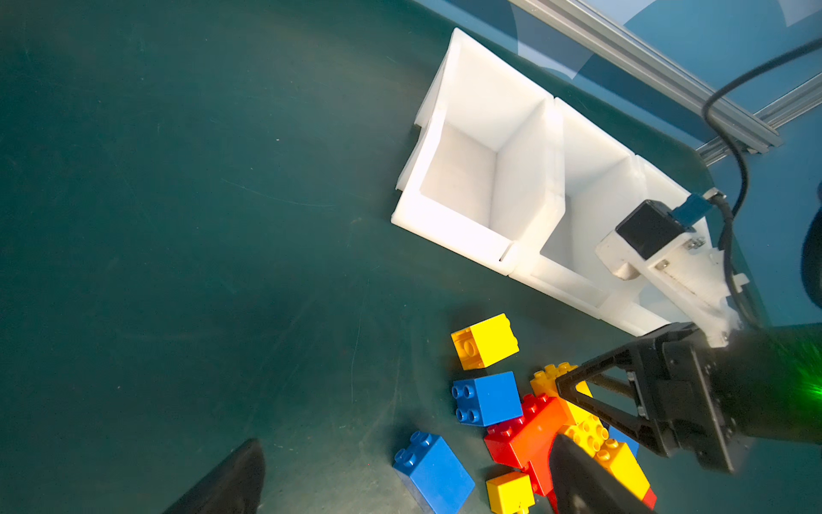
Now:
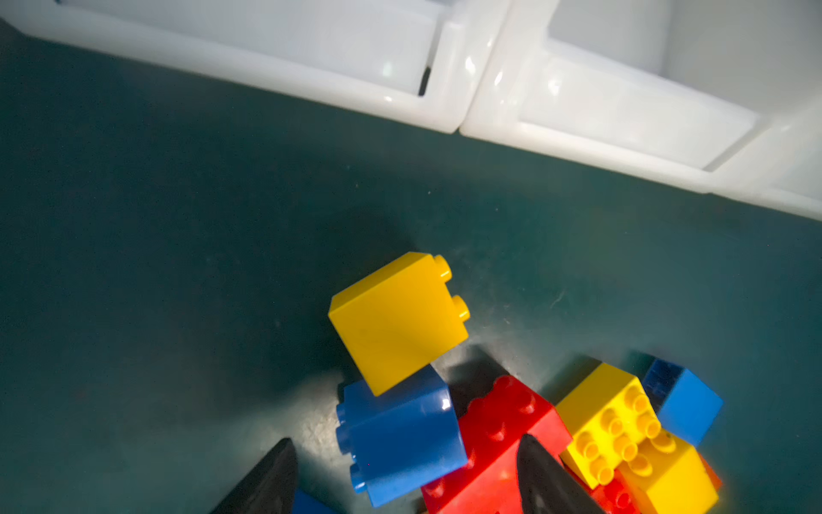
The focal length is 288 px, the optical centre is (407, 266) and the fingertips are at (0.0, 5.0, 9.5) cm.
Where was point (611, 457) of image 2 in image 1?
[588, 445]
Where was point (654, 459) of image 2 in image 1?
[609, 451]
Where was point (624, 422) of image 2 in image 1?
[590, 428]
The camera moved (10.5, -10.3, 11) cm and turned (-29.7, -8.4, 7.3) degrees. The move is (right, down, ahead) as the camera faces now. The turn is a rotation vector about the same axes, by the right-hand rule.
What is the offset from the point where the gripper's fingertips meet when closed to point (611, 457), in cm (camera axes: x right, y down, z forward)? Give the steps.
Match in image 1: (588, 445)
Lens distortion: small
Without the rotation = (588, 445) rotated by (29.7, 8.4, -7.3) degrees = (632, 261)
Shift in y = 261 - 457 = -196 px
Pixels from centre = 261 - 266 = -5 px
Depth = (focal length × move down - pixels from centre × move ahead) / shift = (288 × (-10.3) - (-5) × 11) / (-196) = (-2966.4 - (-55)) / (-196) = -2911.4 / (-196) = 14.9 cm
Right of the camera ≈ 10.6 cm
Down from the camera ≈ 9.2 cm
From the fingertips = (right, down, depth) - fingertips = (10.6, 9.2, 14.9) - (0.0, 5.0, 9.5) = (10.6, 4.2, 5.4) cm
If I closed now, would that point be between the fingertips? no
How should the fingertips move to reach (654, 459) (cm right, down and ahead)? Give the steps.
Match in image 1: (609, 451)
Lens distortion: small
Without the rotation = (609, 451) rotated by (29.7, 8.4, -7.3) degrees = (653, 264)
Shift in y = 264 - 459 = -195 px
Pixels from centre = 264 - 266 = -2 px
Depth = (focal length × move down - pixels from centre × move ahead) / shift = (288 × (-10.3) - (-2) × 11) / (-195) = (-2966.4 - (-22)) / (-195) = -2944.4 / (-195) = 15.1 cm
Right of the camera ≈ 13.1 cm
Down from the camera ≈ 9.5 cm
From the fingertips = (right, down, depth) - fingertips = (13.1, 9.5, 15.1) - (0.0, 5.0, 9.5) = (13.1, 4.5, 5.6) cm
If I closed now, would that point be between the fingertips? no
